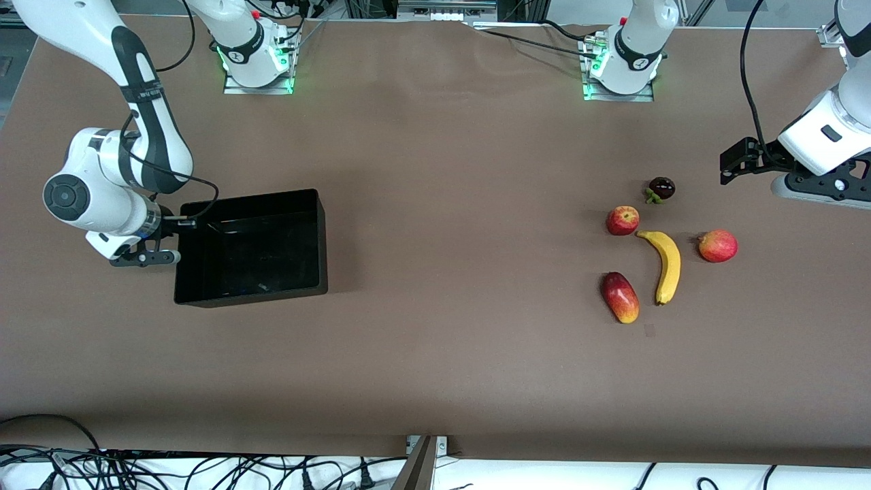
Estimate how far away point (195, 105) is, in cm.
124.4
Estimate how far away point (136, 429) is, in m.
0.97
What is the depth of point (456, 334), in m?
1.04
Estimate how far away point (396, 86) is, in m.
1.25
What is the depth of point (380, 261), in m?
1.10
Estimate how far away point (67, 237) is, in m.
1.12
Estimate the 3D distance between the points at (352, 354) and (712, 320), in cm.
85.3
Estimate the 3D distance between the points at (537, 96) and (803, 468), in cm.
107.6
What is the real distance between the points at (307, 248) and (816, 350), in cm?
122.8
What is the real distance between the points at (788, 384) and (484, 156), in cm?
88.7
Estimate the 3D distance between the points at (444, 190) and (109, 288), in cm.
85.4
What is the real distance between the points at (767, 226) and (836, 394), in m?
0.41
